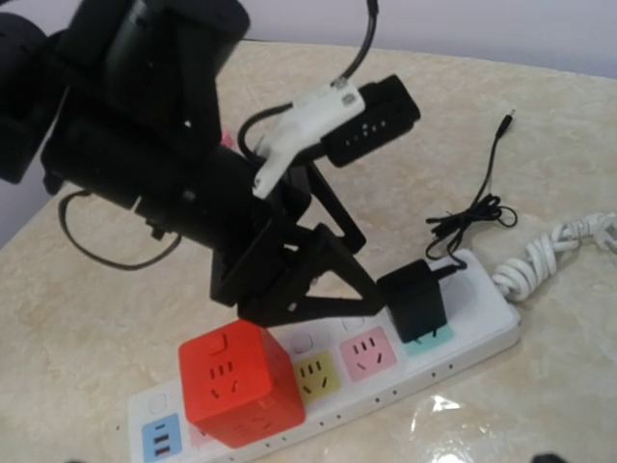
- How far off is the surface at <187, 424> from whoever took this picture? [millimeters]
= 347
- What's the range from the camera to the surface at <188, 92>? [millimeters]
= 207
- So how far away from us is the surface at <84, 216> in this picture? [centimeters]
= 65.8
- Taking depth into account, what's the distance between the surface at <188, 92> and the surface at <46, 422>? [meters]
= 0.394
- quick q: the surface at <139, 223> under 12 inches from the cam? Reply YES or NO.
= NO
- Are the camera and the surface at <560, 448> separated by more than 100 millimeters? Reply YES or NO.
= YES
